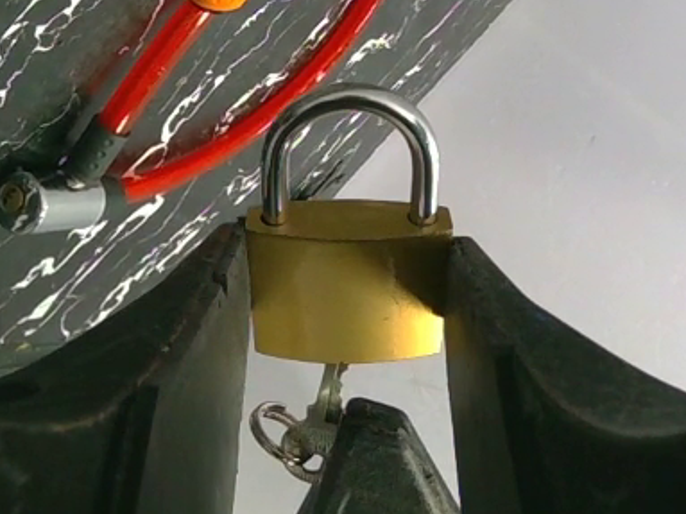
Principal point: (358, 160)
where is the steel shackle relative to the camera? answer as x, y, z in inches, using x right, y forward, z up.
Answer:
(0.1, 5.3, 0.4)
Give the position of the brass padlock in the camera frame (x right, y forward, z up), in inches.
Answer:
(-0.1, 5.4, -0.7)
